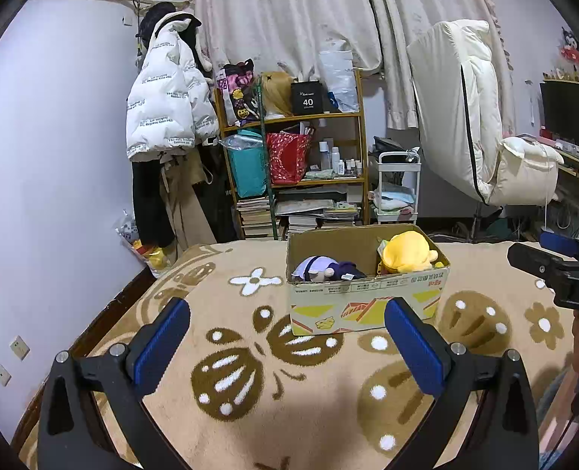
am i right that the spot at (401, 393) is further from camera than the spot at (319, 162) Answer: no
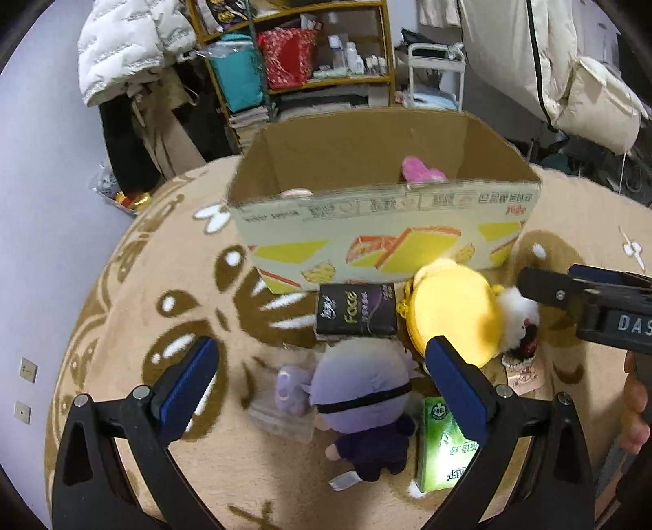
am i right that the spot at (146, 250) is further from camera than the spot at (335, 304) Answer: yes
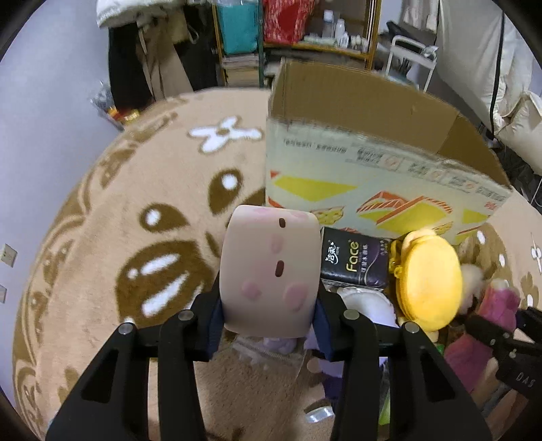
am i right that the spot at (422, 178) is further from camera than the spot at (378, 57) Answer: no
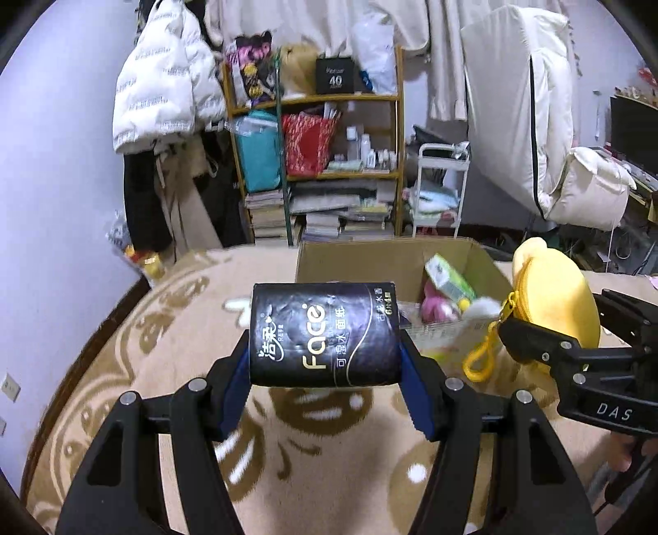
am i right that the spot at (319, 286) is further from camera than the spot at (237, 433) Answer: no
